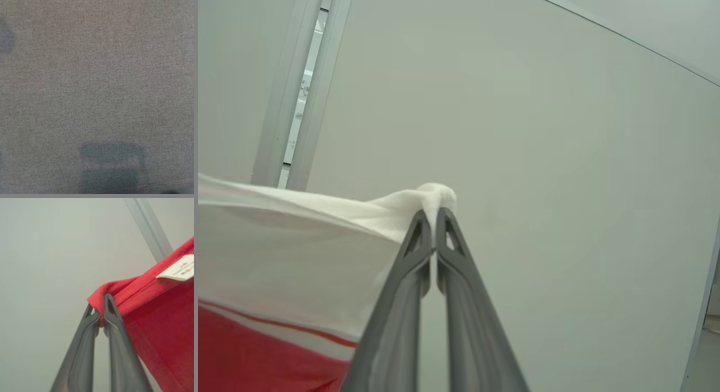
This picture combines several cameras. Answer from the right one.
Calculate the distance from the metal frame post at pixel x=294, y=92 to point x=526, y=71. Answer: ~18.1 in
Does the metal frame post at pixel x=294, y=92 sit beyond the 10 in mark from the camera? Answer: yes
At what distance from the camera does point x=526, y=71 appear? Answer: ~22.8 in
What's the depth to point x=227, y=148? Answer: ~15.9 in
